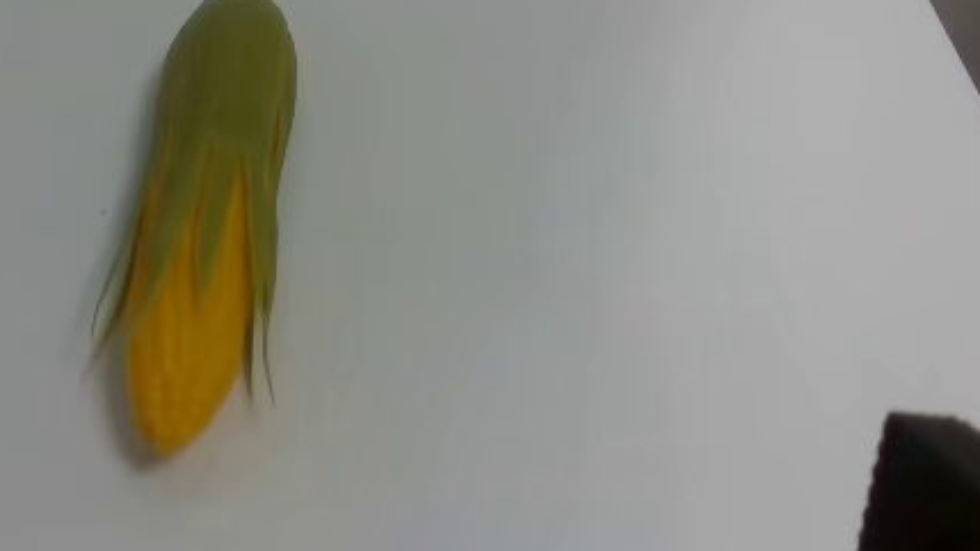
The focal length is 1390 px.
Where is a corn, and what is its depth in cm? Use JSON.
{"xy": [206, 227], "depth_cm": 44.4}
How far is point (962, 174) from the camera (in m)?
0.51
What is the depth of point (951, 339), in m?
0.46
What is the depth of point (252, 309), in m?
0.45
